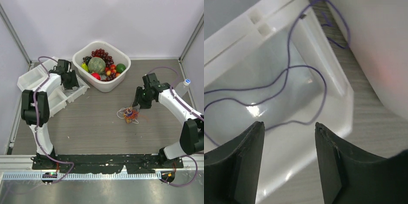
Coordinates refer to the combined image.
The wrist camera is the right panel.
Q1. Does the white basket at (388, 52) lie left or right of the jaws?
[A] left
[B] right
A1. [B]

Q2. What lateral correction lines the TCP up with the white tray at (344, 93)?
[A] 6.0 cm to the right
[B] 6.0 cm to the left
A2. [A]

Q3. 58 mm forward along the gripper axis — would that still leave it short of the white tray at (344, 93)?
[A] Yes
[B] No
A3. [B]

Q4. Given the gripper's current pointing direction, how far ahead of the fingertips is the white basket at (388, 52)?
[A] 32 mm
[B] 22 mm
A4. [A]

